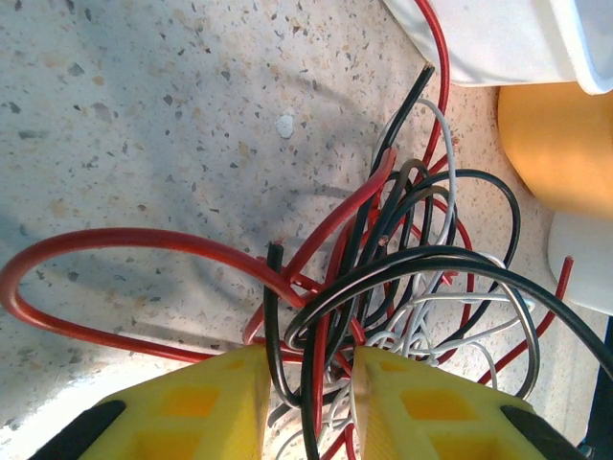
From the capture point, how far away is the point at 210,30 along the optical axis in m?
0.105

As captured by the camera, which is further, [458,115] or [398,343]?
[458,115]

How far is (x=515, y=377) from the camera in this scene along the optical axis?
12.39 inches

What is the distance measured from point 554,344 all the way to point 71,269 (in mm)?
438

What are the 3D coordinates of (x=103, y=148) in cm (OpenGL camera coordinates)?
(-5.0, 2.0, -9.2)

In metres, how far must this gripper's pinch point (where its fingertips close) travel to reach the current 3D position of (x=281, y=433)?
0.069

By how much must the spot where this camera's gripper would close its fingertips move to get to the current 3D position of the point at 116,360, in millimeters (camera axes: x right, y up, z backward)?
(-53, -1, -7)

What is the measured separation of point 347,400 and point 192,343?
81 mm

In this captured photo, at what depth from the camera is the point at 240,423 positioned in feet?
0.206

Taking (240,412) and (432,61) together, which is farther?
(432,61)

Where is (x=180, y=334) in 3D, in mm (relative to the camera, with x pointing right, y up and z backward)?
(-38, -32, -111)

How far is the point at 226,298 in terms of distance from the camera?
0.394ft

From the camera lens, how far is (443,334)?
220mm

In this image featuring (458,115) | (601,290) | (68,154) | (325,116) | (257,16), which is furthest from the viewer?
(601,290)

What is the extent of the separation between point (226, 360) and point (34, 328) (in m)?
0.048

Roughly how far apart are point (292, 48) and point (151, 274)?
0.278 feet

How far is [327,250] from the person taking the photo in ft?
0.479

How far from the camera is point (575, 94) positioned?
17.2 cm

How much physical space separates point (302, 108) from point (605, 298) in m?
0.315

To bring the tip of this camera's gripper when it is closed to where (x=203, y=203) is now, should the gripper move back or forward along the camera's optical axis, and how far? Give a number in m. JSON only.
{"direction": "forward", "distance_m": 0.017}

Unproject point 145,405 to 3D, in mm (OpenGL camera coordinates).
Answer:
(-27, -30, -63)

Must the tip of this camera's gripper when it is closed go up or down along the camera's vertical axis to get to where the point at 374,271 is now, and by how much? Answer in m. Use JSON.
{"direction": "up", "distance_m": 0.024}

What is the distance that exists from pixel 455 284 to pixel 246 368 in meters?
0.172

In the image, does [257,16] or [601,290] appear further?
[601,290]

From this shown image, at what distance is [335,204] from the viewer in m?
0.147

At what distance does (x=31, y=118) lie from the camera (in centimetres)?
8.1

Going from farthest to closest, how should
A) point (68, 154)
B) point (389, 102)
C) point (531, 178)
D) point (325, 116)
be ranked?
point (531, 178) > point (389, 102) > point (325, 116) > point (68, 154)
